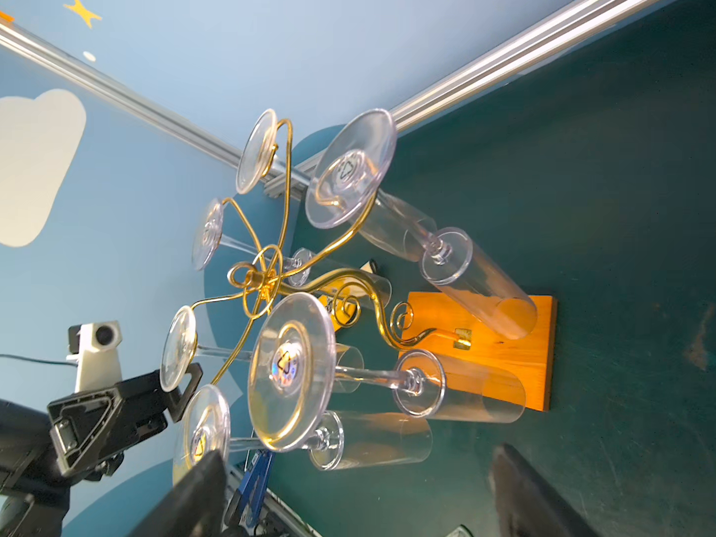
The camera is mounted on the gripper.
Lining my fingers up with the rack near x=263, y=279 takes a sideways move of 6.9 cm left.
In this image, the depth of the rack near x=263, y=279 is roughly 26.1 cm.
